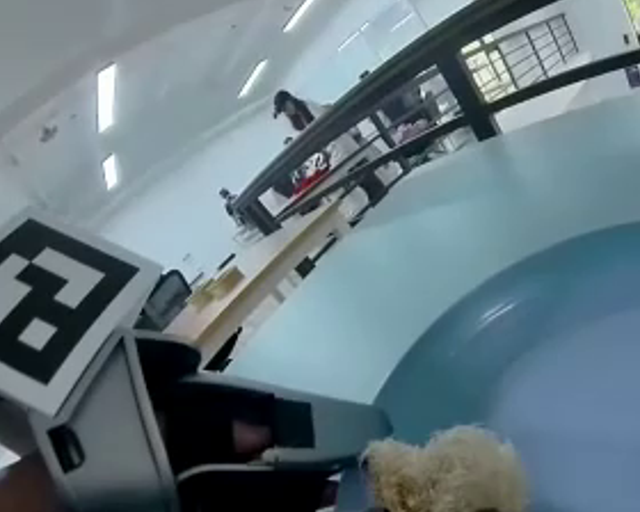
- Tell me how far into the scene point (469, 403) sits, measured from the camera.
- Around 0.15 metres
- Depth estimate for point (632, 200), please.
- Around 0.20 metres
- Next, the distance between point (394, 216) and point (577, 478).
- Around 0.52 metres
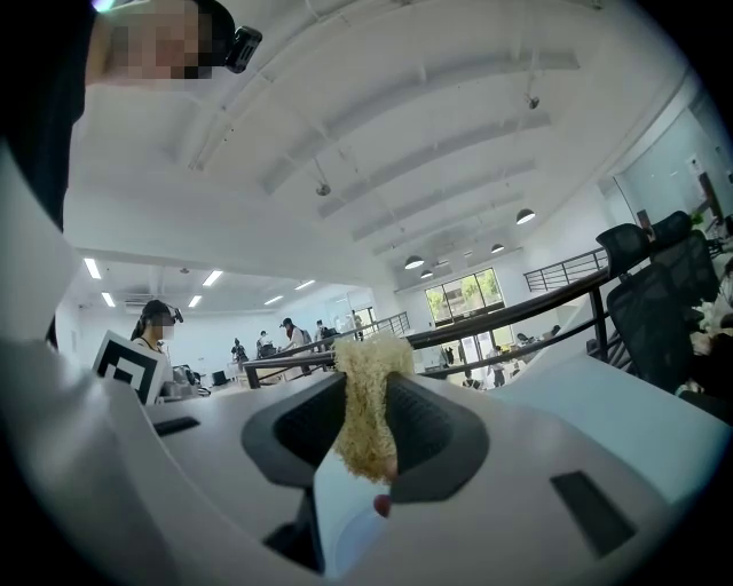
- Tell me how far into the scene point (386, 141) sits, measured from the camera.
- Around 2.30 metres
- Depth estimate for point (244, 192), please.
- Around 2.10 metres
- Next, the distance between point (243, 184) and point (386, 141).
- Around 2.41 metres
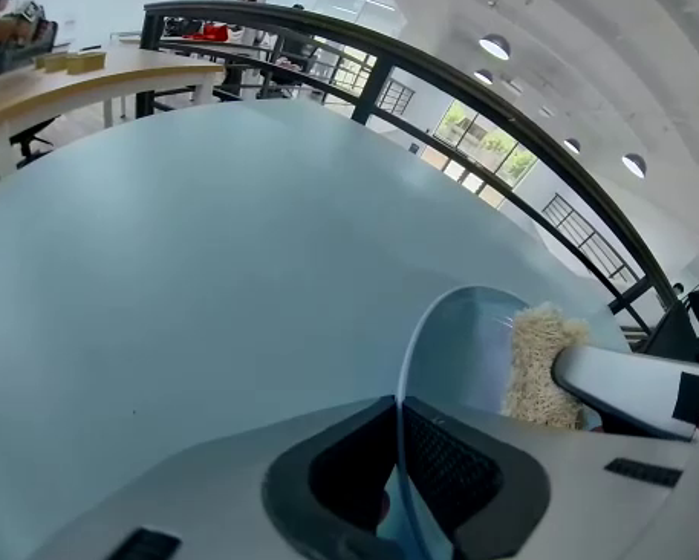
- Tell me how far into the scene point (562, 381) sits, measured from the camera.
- Around 0.08 metres
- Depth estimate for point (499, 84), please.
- Around 3.81 metres
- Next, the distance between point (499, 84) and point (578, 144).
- Around 2.52 metres
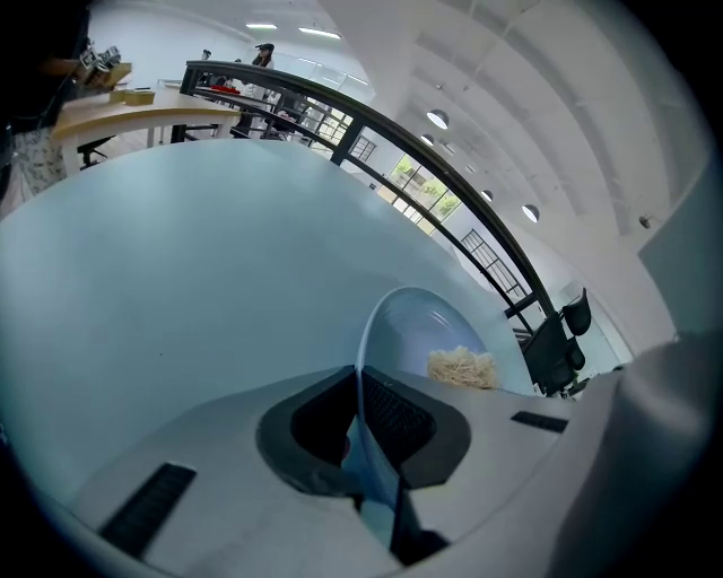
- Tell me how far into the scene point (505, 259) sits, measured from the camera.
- Around 3.97 metres
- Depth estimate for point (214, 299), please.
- Around 0.10 metres
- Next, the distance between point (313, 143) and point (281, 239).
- Around 4.75 metres
